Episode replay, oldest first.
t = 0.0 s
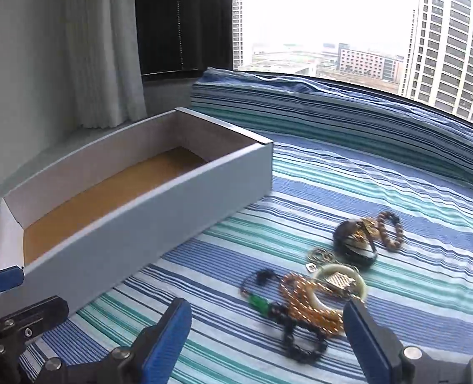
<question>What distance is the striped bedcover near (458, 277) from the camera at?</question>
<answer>Approx. 26.4 cm.</answer>
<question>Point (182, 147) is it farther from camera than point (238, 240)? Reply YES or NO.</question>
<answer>YES.</answer>
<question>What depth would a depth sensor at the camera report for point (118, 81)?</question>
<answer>Approx. 80.1 cm.</answer>
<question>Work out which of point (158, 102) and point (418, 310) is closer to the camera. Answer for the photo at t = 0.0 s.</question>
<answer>Point (418, 310).</answer>
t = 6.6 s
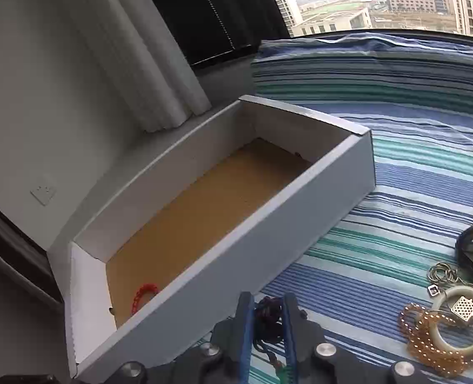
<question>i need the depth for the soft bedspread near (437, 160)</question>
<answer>Approx. 31.4 cm.</answer>
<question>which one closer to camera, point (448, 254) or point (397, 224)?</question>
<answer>Point (448, 254).</answer>
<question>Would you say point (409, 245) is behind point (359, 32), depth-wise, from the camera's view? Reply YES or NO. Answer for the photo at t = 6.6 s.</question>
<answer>NO.</answer>
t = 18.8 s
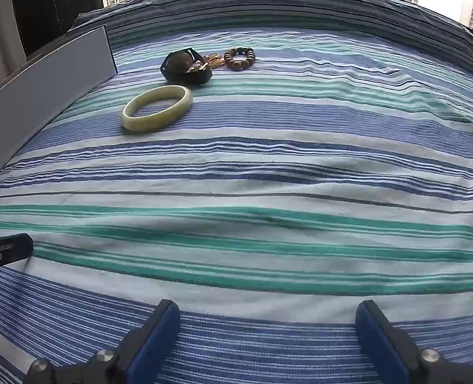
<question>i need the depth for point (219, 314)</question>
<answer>Approx. 11.1 cm.</answer>
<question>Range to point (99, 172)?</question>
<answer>Approx. 19.6 cm.</answer>
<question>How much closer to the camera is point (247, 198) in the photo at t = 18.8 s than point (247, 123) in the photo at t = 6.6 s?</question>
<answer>38.4 cm.</answer>
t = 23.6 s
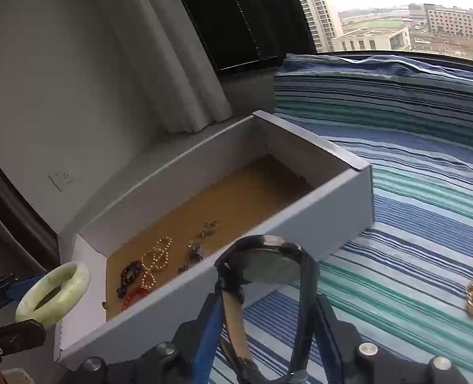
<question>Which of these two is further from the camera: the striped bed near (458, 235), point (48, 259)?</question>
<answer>Point (48, 259).</answer>
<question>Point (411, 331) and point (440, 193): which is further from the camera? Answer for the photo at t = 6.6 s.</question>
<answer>Point (440, 193).</answer>
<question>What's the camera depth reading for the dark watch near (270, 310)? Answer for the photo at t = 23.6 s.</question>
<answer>Approx. 28.6 cm.</answer>
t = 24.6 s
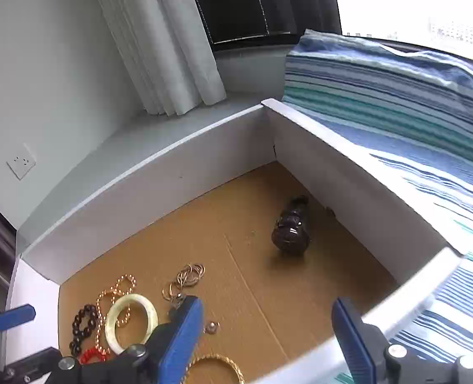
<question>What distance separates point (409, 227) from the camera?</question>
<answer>Approx. 16.3 cm.</answer>
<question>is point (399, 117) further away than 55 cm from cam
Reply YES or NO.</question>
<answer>NO.</answer>
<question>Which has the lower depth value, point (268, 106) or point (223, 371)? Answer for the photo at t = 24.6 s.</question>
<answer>Point (223, 371).</answer>
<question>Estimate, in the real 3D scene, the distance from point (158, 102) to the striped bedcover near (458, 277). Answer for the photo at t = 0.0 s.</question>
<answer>Approx. 98.2 cm.</answer>
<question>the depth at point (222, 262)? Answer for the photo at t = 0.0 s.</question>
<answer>Approx. 33.7 cm.</answer>
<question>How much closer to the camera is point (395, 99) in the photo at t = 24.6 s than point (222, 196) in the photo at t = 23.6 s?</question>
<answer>15.0 cm.</answer>
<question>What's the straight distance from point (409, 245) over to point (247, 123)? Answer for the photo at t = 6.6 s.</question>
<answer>Approx. 40.2 cm.</answer>
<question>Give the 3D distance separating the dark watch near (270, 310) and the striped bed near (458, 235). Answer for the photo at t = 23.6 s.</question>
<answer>Approx. 27.0 cm.</answer>
